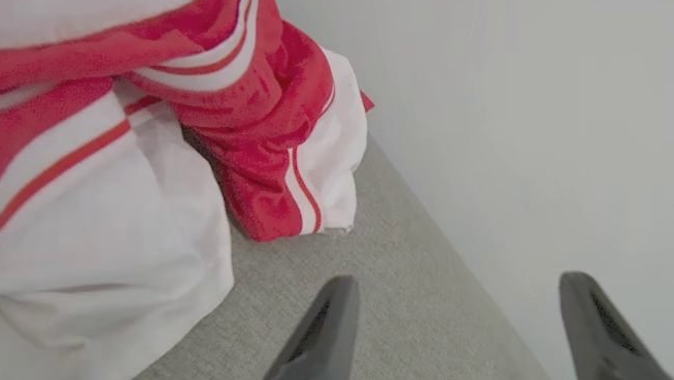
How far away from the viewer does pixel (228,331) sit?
22.5cm
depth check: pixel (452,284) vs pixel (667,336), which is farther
pixel (667,336)
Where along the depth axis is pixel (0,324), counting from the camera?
17.4cm
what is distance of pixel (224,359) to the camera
21.7cm
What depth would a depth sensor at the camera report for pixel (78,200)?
17.7cm
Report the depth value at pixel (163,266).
19.8cm
